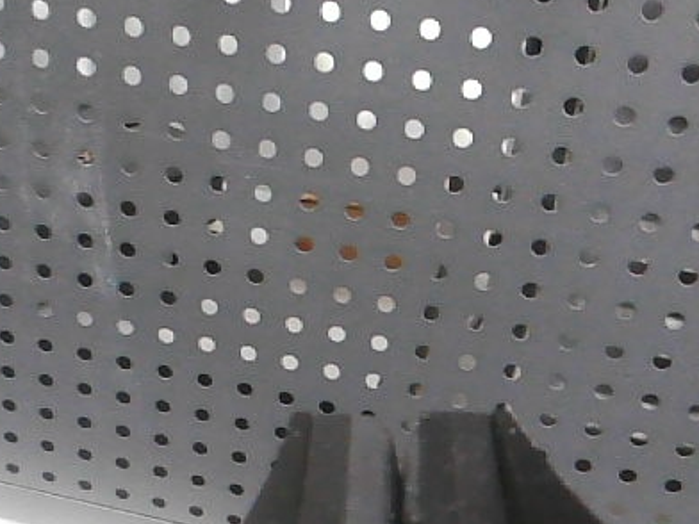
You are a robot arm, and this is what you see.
### Taking 20 in as the threshold, is point (x=698, y=287) beyond it from the camera? Yes or no?
no

### Checking: how far is point (x=498, y=243) from my camera right now?
about 11.7 in

### Say the depth of point (x=476, y=437).
about 4.0 in

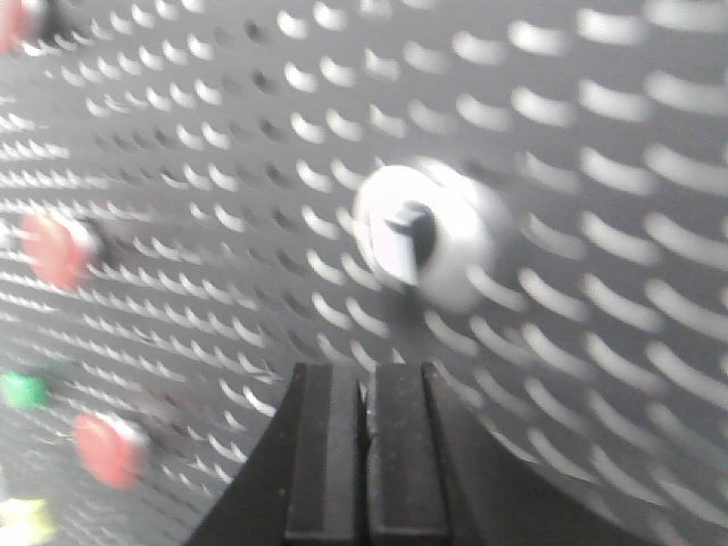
### Taking 2 in as the threshold, is point (x=306, y=480) beyond it from the camera? Yes or no?
yes

### Checking: how far is point (x=283, y=104) from my camera right now?
about 8.2 in

### Say the depth of point (x=184, y=121).
about 9.6 in

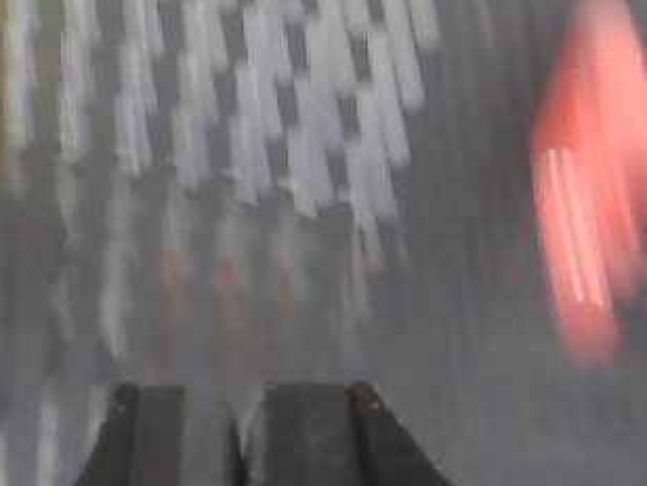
### Taking 20 in as the threshold, is point (x=618, y=276) beyond it from the camera? Yes or no?
no

### Checking: how far is point (x=448, y=398) from my camera right now?
about 12.1 in

### Say the depth of point (x=185, y=53).
about 10.7 in

